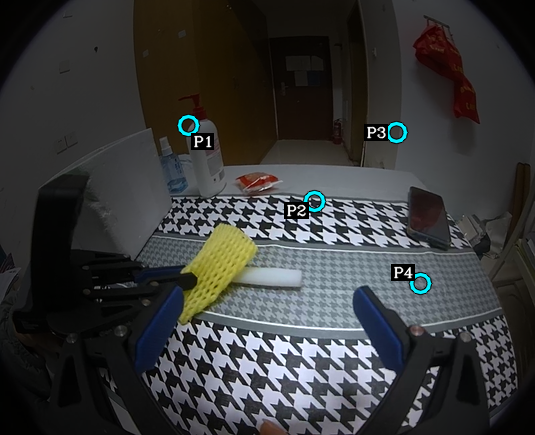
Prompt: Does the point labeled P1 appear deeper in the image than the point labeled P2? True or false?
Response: true

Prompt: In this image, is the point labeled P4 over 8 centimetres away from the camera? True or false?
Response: true

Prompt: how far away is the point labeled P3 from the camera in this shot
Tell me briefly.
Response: From the viewpoint of this photo, the point labeled P3 is 95.9 centimetres away.

